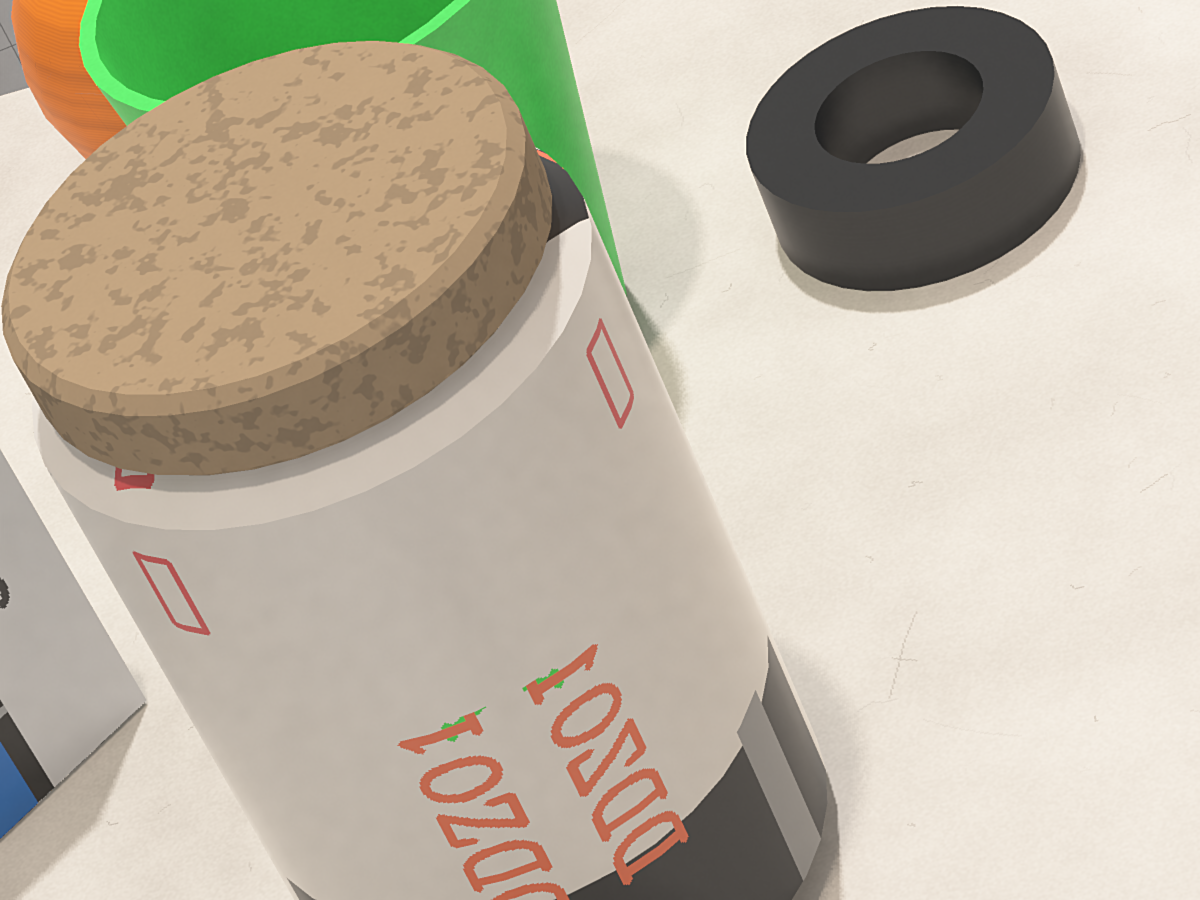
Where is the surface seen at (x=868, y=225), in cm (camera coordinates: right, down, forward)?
(4.8, -4.0, 70.4)

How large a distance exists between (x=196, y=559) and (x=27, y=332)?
4.0 cm

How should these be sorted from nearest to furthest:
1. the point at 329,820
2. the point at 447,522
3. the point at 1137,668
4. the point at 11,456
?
the point at 447,522 < the point at 329,820 < the point at 1137,668 < the point at 11,456

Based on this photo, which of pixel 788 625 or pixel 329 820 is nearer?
pixel 329 820

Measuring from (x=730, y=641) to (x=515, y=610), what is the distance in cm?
4.9

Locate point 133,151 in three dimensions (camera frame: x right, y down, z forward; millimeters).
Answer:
(-67, -43, 567)

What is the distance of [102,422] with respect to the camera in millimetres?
528

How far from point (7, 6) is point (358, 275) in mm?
623

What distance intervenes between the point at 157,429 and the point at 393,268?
38mm

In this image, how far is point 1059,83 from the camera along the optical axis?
2.356 feet

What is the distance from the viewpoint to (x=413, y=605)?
0.538 meters

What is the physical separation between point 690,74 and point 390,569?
27.1 centimetres

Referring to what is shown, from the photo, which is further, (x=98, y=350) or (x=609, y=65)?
(x=609, y=65)

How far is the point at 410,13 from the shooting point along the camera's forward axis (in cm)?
73.4

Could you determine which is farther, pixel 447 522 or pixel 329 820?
pixel 329 820

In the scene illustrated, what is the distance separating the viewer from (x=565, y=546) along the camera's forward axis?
1.790 feet

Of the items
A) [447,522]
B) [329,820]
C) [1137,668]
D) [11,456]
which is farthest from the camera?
[11,456]

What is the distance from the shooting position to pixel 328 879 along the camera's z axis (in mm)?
584

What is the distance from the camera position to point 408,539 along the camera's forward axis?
532 mm

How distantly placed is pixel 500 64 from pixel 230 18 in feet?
0.246

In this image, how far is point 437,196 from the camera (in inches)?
21.02

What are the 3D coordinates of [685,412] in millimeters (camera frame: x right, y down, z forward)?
(15, -7, 708)

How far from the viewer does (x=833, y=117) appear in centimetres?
73.4
